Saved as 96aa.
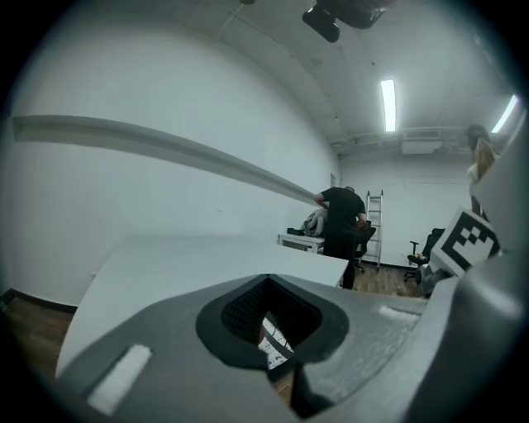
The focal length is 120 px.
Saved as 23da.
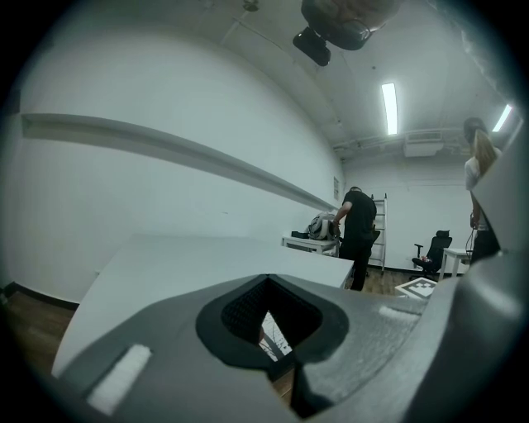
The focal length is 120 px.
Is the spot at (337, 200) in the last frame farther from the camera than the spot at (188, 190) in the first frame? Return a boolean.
true
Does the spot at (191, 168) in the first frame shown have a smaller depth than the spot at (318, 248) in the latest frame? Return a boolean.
true
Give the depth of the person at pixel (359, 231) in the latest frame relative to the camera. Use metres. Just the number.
1.108
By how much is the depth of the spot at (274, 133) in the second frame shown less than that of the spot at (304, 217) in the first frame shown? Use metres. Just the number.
0.693
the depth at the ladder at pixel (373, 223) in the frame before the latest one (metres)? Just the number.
2.373
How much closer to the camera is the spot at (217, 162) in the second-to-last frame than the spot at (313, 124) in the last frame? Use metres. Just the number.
1.025
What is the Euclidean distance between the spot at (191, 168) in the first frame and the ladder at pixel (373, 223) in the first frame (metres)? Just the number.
3.532
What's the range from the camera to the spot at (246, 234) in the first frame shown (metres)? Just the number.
1.269
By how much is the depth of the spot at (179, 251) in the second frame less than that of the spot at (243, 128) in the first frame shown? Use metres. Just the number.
0.561
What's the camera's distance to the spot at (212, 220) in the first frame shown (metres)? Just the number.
1.031
